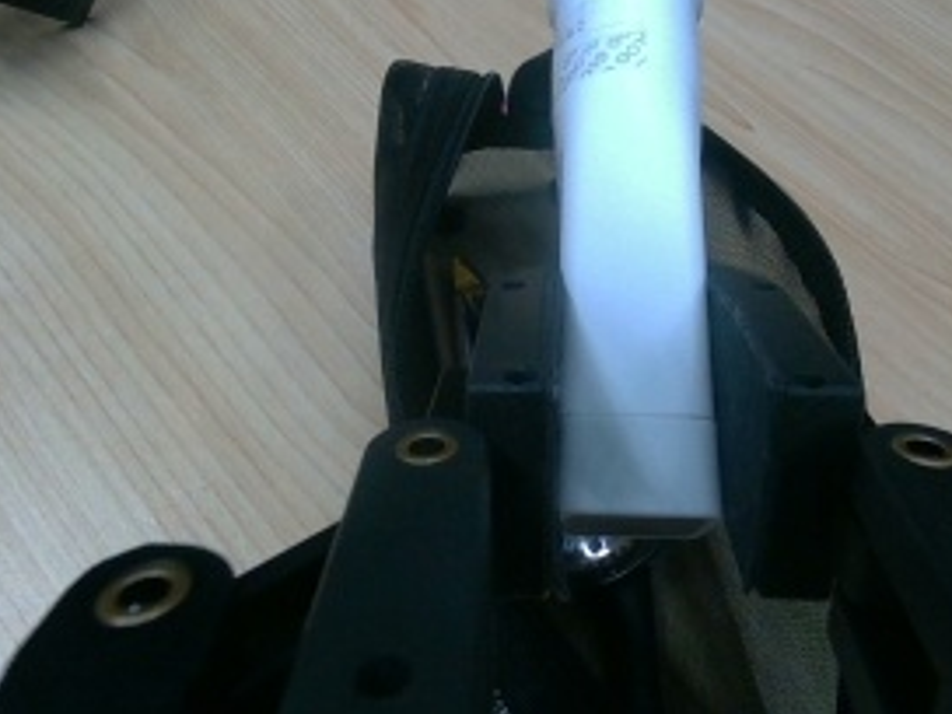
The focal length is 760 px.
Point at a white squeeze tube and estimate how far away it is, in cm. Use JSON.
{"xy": [642, 491], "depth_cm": 8.8}
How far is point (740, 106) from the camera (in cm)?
29.0
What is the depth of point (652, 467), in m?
0.090
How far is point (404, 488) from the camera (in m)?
0.065
